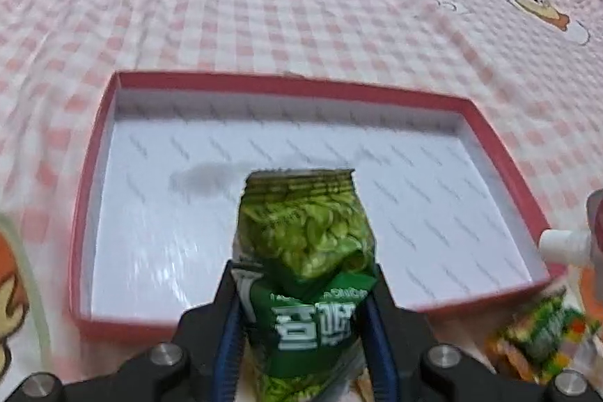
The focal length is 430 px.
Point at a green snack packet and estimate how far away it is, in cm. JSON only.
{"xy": [303, 272], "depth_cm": 9.3}
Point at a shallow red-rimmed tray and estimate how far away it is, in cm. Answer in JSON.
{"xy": [457, 221], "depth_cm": 27.8}
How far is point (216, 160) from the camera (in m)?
0.27
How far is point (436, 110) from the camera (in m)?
0.34
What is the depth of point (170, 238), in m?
0.22
